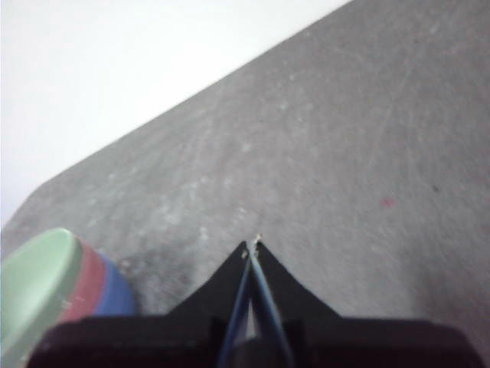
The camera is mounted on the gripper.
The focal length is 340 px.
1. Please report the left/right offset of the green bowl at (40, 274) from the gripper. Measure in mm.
218 mm to the left
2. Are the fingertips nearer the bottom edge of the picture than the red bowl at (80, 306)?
no
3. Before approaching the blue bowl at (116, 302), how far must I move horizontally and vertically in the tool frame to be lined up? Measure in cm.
12 cm to the left, 14 cm down
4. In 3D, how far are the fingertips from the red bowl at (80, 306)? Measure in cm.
21 cm
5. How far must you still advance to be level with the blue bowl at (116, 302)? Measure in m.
0.13 m
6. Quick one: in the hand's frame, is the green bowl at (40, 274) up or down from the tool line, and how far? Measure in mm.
146 mm down
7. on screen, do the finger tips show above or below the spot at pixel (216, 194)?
below
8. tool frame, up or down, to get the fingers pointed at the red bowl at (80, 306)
down
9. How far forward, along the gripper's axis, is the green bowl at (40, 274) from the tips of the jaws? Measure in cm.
19 cm
